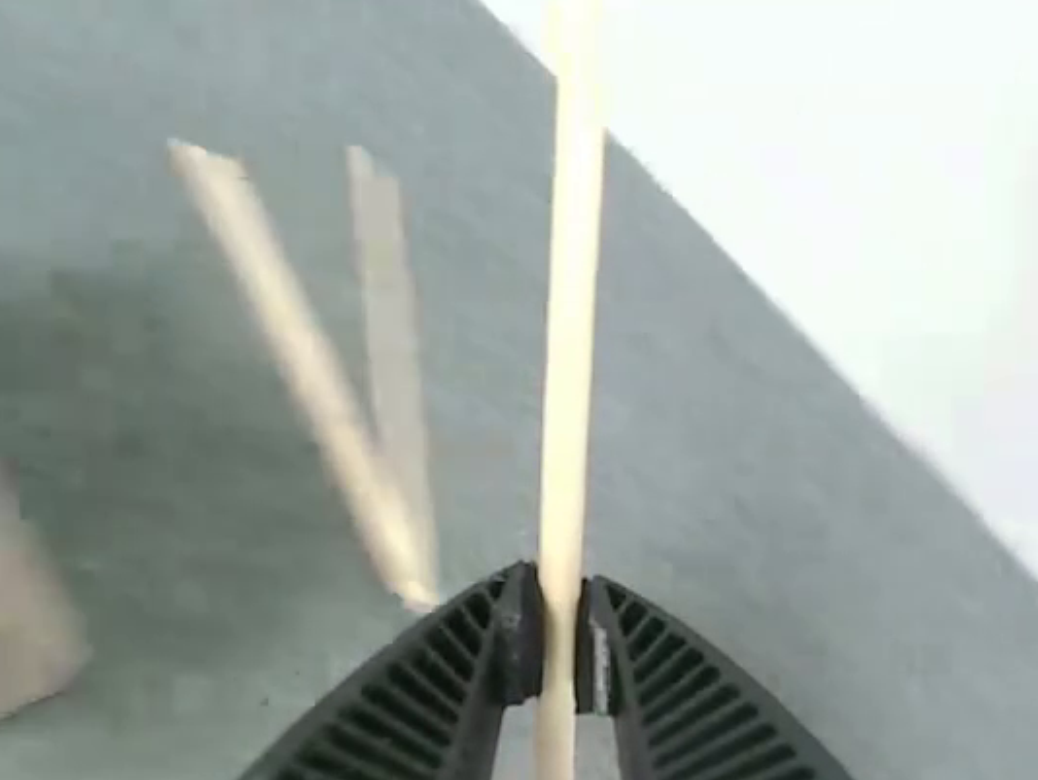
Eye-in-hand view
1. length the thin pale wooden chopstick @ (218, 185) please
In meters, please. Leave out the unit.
0.202
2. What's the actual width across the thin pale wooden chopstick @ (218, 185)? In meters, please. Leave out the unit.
0.022
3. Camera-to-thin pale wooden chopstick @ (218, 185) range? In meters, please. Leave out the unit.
0.373
